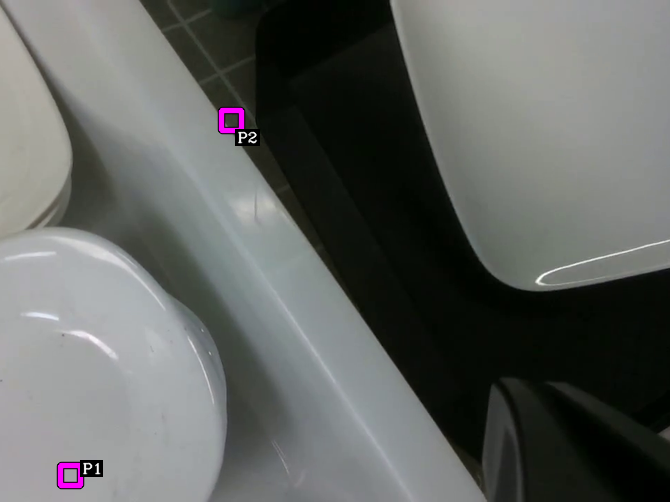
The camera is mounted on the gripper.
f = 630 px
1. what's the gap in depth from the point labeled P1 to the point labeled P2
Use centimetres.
12.1 cm.
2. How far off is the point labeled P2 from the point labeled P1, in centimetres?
20.0 cm.
